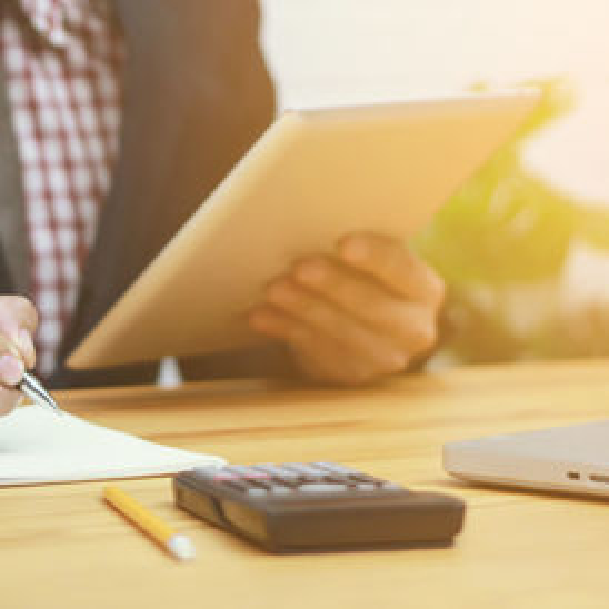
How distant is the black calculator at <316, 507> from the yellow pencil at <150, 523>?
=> 7.3 centimetres
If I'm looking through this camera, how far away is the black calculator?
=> 80.9 centimetres
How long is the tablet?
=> 30.9 centimetres
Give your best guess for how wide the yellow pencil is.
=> 0.8 centimetres
